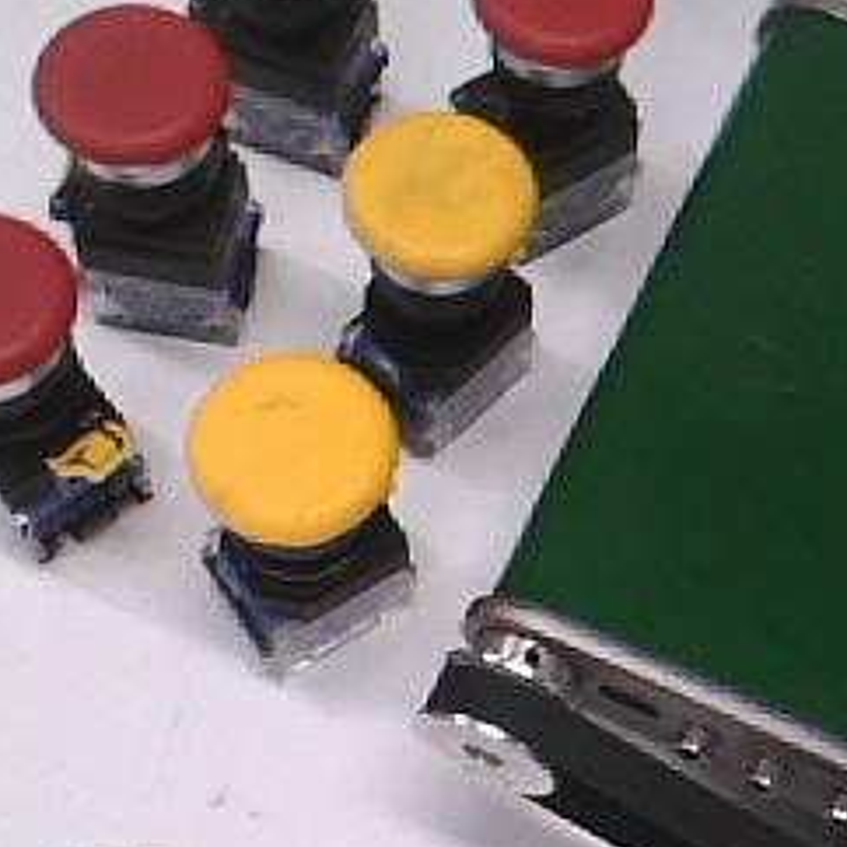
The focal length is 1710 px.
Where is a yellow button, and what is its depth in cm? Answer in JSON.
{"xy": [288, 442], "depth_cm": 30.6}
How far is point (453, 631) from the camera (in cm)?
37.4
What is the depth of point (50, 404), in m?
0.333
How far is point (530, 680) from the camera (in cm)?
29.6
